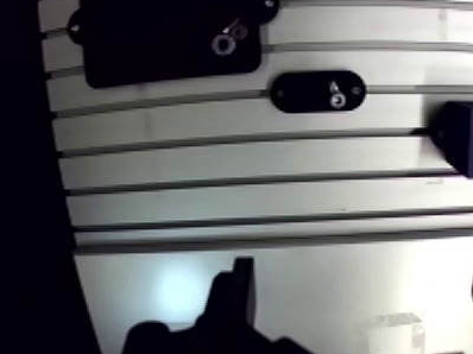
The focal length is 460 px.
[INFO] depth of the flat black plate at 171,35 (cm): 46.1
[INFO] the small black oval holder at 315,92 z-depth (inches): 18.9
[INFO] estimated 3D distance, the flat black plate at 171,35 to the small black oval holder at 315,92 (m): 0.170
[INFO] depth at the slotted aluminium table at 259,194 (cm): 53.4
